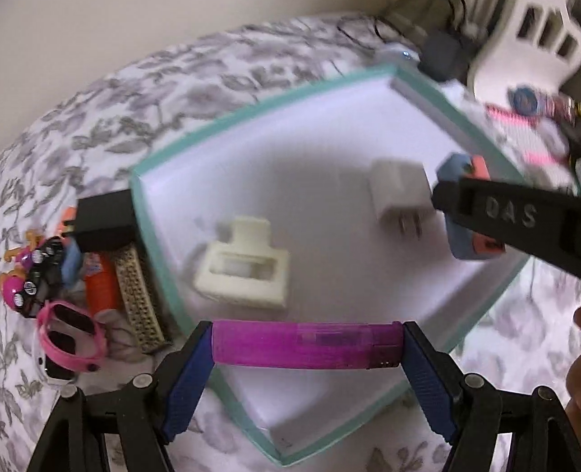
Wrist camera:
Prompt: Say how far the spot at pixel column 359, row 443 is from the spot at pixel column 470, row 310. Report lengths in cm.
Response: 11.6 cm

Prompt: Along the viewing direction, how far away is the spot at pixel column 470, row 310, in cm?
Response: 15.9 cm

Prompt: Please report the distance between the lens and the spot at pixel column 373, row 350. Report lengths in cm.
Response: 10.0 cm

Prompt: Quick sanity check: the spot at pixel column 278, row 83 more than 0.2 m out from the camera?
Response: Yes

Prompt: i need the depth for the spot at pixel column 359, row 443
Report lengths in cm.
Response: 12.7 cm

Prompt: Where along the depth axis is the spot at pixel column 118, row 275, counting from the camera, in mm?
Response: 166 mm

